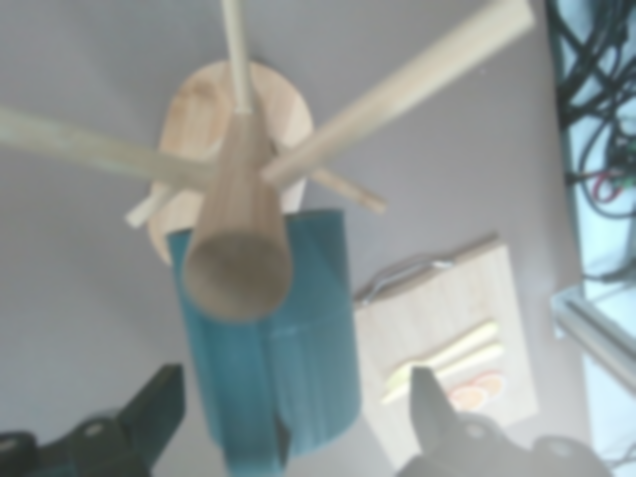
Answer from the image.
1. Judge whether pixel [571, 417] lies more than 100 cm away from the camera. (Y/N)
N.
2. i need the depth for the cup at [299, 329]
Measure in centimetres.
It's about 12.5 cm away.
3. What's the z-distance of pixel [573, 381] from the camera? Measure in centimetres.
59.0 cm from the camera.
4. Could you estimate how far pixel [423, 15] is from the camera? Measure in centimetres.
Roughly 32.9 cm.
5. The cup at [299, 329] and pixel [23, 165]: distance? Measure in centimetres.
Around 34.0 cm, point to point.
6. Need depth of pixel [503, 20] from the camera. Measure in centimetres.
The depth is 7.6 cm.
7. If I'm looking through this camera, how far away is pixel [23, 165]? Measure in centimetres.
Depth: 33.2 cm.
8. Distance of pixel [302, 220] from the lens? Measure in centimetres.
11.8 cm, roughly.
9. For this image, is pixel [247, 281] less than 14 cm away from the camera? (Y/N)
Y.
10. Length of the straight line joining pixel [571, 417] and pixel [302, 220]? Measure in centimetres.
Somewhere around 73.1 cm.
